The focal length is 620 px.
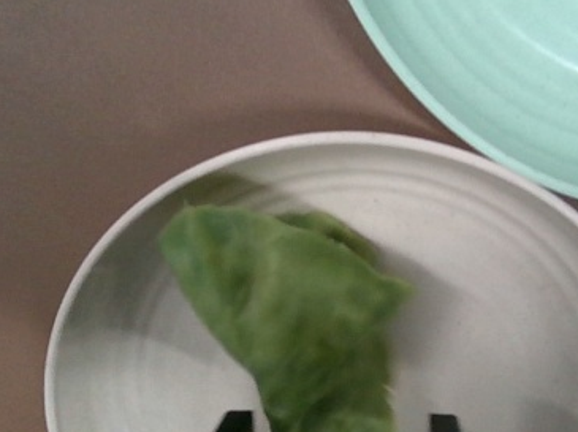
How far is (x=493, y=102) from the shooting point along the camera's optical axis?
154 millimetres

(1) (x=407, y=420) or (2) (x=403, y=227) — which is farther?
(1) (x=407, y=420)

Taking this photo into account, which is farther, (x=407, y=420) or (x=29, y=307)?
(x=29, y=307)

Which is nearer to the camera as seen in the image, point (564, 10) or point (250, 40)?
point (564, 10)

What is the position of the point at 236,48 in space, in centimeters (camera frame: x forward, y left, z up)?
(18.4, 1.4, 4.9)

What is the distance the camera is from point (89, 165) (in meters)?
0.204

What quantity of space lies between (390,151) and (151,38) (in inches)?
3.13

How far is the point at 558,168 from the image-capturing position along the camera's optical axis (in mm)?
153

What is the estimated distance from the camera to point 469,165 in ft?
0.510

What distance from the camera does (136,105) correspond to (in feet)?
0.639

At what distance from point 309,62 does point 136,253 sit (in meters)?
0.076

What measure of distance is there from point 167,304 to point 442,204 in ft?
0.302

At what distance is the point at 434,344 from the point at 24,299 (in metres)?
0.140

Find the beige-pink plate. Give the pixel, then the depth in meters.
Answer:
(548, 323), 0.178 meters

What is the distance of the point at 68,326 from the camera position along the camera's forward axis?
19.4 cm

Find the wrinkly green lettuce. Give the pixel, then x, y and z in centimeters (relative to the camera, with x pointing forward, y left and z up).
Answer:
[303,353], at (14.9, -0.4, -3.3)

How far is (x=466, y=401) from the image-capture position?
194mm

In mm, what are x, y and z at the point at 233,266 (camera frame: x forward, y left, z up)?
(145, 12, -12)

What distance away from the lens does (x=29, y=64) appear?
0.198 m
